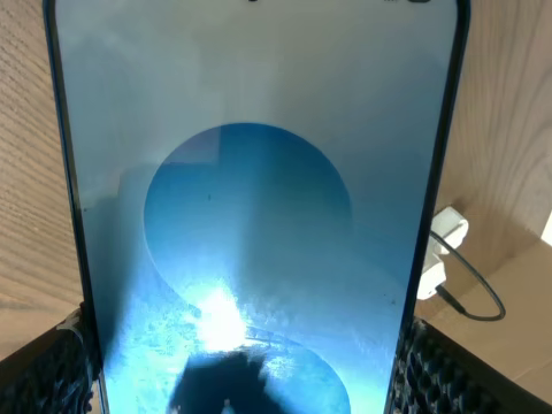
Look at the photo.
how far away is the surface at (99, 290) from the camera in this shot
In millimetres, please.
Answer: 83mm
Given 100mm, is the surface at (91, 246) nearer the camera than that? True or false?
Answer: true
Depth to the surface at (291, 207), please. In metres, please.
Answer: 0.079m
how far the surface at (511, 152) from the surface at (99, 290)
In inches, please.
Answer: 19.0in
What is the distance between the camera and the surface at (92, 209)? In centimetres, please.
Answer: 7.7cm
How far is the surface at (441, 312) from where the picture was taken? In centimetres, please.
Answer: 79.8cm
